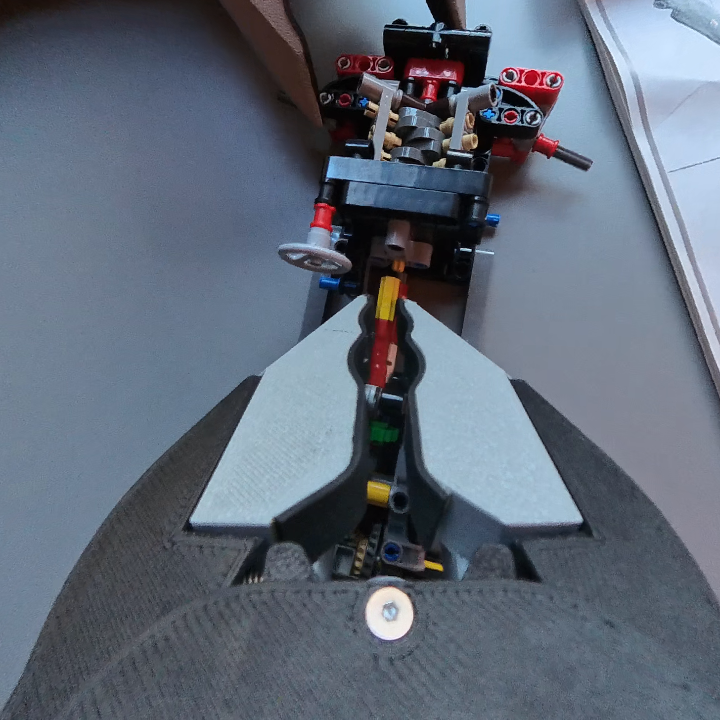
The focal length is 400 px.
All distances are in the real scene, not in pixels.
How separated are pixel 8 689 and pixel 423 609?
235 millimetres

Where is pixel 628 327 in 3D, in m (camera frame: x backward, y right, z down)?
(-0.148, 0.106, -0.013)

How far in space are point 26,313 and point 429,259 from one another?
19.9 centimetres

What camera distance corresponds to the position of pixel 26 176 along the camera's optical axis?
21.5 cm

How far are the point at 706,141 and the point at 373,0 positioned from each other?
16.2 centimetres

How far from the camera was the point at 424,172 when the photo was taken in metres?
0.12

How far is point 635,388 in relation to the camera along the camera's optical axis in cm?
14.6

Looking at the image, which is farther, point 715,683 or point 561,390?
point 561,390

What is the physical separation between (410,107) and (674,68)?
11.0 centimetres

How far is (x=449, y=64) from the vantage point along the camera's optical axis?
0.14 m

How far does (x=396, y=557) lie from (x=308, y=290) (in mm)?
111

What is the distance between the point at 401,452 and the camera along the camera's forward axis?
0.444 feet

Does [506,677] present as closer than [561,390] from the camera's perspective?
Yes

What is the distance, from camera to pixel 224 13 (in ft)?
0.66

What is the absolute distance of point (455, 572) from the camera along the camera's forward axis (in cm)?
13.7

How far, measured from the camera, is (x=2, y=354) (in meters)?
0.21

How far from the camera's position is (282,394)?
0.302 feet

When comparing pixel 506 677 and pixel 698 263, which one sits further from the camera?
pixel 698 263

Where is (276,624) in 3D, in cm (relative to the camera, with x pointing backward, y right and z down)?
(-5.1, -1.0, 3.2)

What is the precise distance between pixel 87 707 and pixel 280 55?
0.553 ft

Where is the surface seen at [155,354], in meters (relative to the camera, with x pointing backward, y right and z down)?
(-0.190, -0.092, -0.003)
